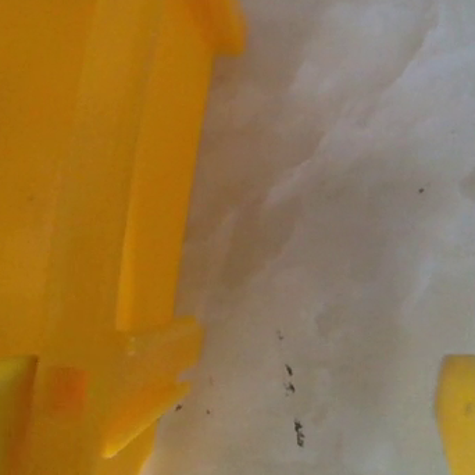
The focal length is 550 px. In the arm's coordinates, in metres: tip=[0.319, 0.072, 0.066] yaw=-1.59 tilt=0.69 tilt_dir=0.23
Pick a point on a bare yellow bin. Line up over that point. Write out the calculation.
Bare yellow bin: pixel (15, 7)
Where the gripper would land: (285, 351)
Error right in the picture ≈ -0.087 m
Error up in the picture ≈ 0.109 m
Picture right, in the arm's axes = (cos(yaw), sin(yaw)) = (cos(-1.59), sin(-1.59)) = (-0.019, -1.000)
Picture up, in the arm's axes = (-sin(yaw), cos(yaw)) = (1.000, -0.019)
Move = error right × picture right + error up × picture up = -0.087 × (-0.019, -1.000) + 0.109 × (1.000, -0.019) = (0.111, 0.085) m
Target = tip + move = (0.319, 0.072) + (0.111, 0.085) = (0.430, 0.157) m
Distance to move = √(0.111² + 0.085²) = 0.140 m
Lined up before moving (within 0.02 m)? 0.140 ≥ 0.02, so no
